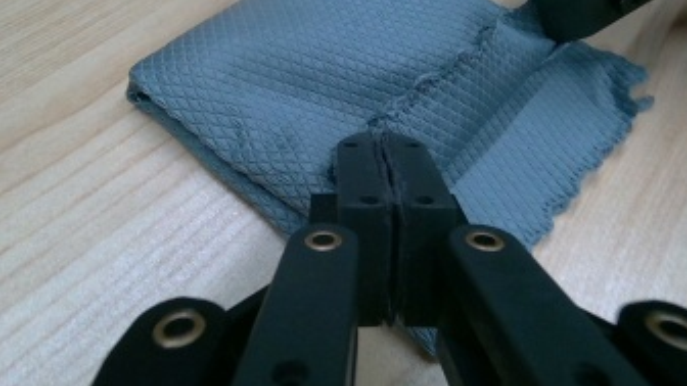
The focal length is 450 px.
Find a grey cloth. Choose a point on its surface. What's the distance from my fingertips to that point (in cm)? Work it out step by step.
Where the fingertips would meet: pixel (371, 174), depth: about 11.4 cm
Grey cloth: pixel (364, 47), depth: about 11.6 cm
Ahead = object depth - fingertip depth = 11.6 - 11.4 = 0.2 cm
Right of the fingertips: about -0.1 cm
Down from the fingertips: about -3.3 cm
Straight-line distance = sqrt(ahead^2 + right^2 + down^2) = sqrt(0.2^2 + (-0.1)^2 + (-3.3)^2) = 3.3 cm
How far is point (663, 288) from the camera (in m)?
0.12
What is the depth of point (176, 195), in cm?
12.3
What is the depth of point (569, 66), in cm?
15.0
